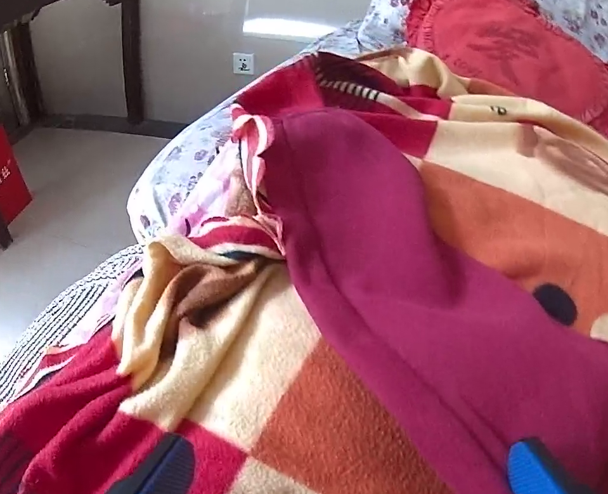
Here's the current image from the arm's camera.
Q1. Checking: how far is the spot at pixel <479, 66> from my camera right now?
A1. Looks like 55.6 centimetres.

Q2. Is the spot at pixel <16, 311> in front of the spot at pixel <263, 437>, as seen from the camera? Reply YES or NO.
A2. NO

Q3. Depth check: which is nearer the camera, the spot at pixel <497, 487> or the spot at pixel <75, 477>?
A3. The spot at pixel <497, 487>, it seems.

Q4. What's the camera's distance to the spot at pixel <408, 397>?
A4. 11.6 centimetres, roughly.

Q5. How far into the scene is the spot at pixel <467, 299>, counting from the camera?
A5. I'd estimate 18.4 centimetres.

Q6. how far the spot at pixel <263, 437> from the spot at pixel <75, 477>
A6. My estimate is 9.1 centimetres.

